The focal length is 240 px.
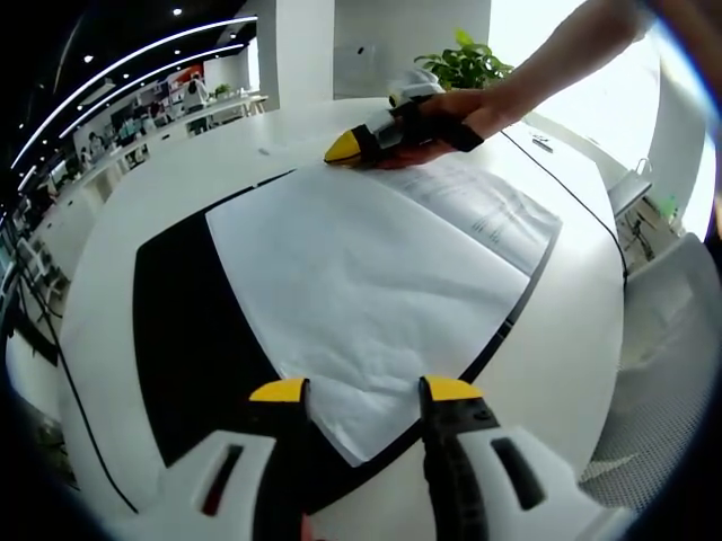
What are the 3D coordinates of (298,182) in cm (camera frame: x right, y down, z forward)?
(-8.0, -10.9, 27.0)

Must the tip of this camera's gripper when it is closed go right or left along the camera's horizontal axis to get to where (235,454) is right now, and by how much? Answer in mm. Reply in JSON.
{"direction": "left", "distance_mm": 43}

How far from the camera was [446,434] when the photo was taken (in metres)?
0.063

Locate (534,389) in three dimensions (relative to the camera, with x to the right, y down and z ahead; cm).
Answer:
(11.4, 8.0, 11.4)

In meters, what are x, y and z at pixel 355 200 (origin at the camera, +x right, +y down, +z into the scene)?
(-0.008, -0.072, 0.236)

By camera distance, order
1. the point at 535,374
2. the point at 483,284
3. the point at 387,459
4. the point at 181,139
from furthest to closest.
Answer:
the point at 181,139, the point at 483,284, the point at 535,374, the point at 387,459

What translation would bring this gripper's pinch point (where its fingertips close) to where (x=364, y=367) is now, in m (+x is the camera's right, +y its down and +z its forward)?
(-0.003, -0.003, 0.012)

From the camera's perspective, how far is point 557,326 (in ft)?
0.477

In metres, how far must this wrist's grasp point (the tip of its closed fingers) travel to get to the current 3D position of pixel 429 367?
0.036

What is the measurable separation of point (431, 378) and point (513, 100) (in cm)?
28.0

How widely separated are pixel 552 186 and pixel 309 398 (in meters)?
0.537

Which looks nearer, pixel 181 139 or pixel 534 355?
pixel 534 355

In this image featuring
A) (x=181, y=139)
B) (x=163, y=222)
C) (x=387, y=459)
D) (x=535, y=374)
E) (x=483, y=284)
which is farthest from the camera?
(x=181, y=139)

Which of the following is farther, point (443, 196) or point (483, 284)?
point (443, 196)

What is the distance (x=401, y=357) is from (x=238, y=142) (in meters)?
0.579

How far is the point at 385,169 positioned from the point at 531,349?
0.257m

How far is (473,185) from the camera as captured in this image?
0.276 metres

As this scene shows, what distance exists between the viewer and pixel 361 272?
174mm

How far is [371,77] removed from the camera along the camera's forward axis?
7.717ft

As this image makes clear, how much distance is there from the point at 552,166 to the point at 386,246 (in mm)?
648

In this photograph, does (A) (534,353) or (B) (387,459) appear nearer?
(B) (387,459)

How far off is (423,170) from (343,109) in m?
0.599

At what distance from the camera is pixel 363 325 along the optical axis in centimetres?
14.6

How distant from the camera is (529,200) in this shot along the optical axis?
262 mm

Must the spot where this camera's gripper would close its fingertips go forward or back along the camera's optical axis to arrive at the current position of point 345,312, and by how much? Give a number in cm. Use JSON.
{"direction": "forward", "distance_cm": 3.6}

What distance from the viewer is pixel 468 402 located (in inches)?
3.13

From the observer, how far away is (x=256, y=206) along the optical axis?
23.9 centimetres
